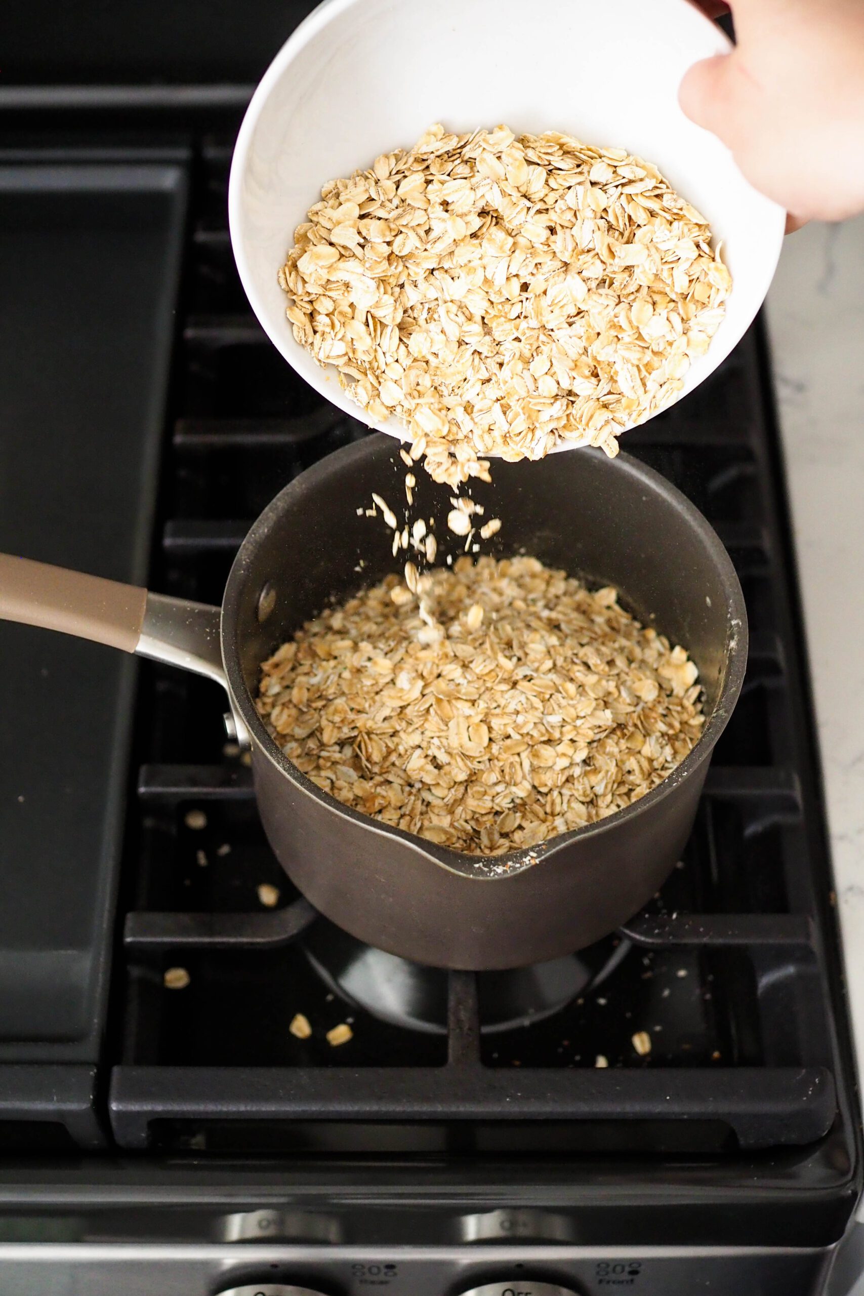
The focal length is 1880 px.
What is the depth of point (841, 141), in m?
0.576
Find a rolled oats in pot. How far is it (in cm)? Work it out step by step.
Location: (482, 705)
Opposite edges: (260, 697), (700, 709)
Apparent size = sqrt((700 - 260)^2 + (709 - 697)^2) = 440 px
True size: about 16.7 cm
Distance = focal length * true size / apparent size = 1880 * 16.7 / 440 = 71.4 cm
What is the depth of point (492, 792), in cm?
69.2
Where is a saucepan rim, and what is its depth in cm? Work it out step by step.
Location: (568, 838)
Opposite edges: (225, 670), (739, 690)
Apparent size = sqrt((739 - 225)^2 + (690 - 670)^2) = 514 px
True size: about 16.8 cm
Distance = focal length * true size / apparent size = 1880 * 16.8 / 514 = 61.4 cm
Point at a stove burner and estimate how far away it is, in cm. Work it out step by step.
Location: (429, 985)
Opposite edges: (315, 970), (598, 985)
Apparent size = sqrt((598 - 315)^2 + (985 - 970)^2) = 283 px
True size: about 10.3 cm
Distance = focal length * true size / apparent size = 1880 * 10.3 / 283 = 68.4 cm
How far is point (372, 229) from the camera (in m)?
0.652
